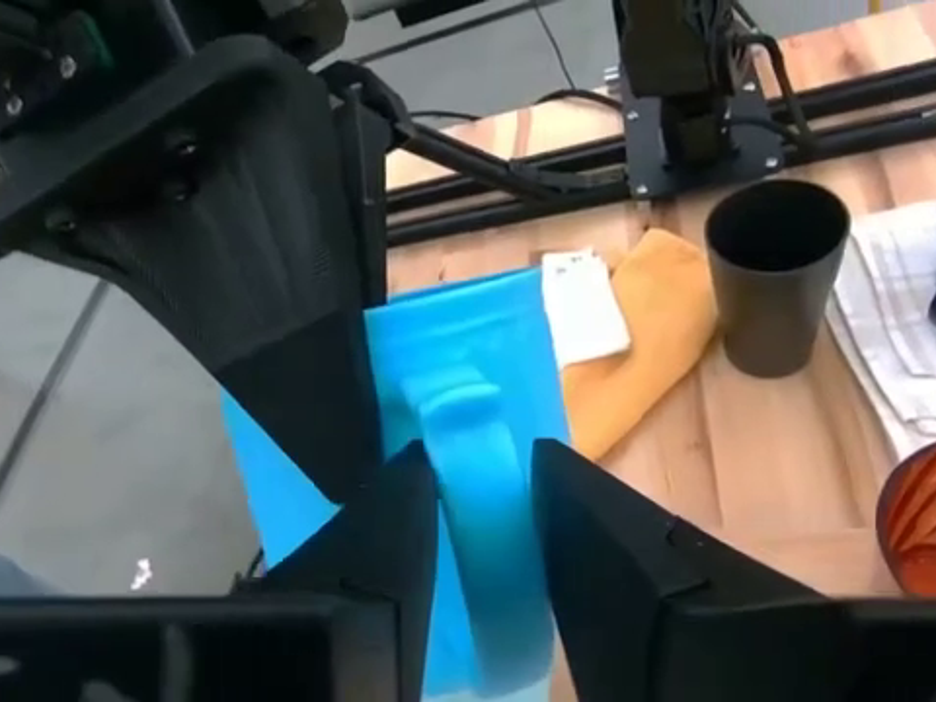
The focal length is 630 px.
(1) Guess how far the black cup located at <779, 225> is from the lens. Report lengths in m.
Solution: 0.400 metres.
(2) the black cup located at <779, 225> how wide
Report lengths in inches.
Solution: 2.9 inches.
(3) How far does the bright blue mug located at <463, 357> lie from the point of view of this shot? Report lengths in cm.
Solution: 11.4 centimetres.
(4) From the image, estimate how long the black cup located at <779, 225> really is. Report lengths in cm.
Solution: 13.5 centimetres.
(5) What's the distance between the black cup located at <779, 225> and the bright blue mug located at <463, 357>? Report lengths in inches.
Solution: 14.5 inches.
